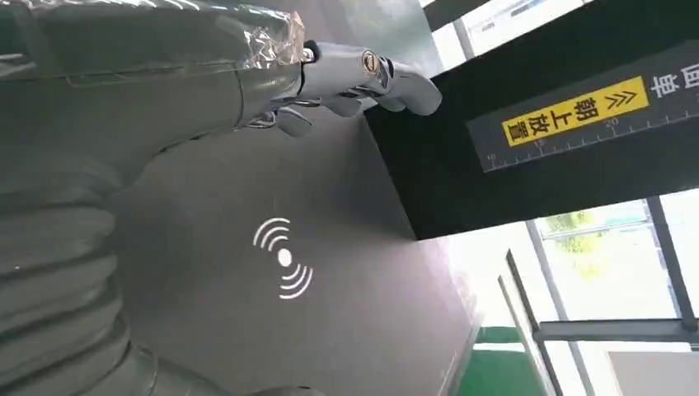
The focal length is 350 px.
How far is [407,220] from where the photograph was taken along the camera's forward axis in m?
0.361

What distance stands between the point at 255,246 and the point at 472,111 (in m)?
0.204

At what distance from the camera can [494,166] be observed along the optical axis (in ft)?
0.980

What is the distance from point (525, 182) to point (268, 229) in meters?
0.209

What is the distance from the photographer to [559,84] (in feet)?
0.835

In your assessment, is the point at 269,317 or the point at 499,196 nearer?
the point at 269,317

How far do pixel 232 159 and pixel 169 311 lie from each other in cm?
9.3

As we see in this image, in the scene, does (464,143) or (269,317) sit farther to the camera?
(464,143)

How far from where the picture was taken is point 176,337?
163mm

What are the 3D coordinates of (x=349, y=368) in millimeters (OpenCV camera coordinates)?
(-4, 118, 245)

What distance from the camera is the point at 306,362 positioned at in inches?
8.57

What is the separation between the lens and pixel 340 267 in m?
0.266

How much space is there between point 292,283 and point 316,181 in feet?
0.267

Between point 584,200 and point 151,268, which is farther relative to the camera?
point 584,200

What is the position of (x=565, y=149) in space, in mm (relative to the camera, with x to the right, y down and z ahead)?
(160, -38, 267)

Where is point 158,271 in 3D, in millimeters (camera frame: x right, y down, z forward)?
(-92, 34, 165)

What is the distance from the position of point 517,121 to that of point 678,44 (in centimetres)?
10.1

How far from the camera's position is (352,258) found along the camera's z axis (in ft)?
0.915

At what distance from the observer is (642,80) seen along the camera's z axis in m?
0.230

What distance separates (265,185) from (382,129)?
0.154m

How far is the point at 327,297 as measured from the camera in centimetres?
24.7
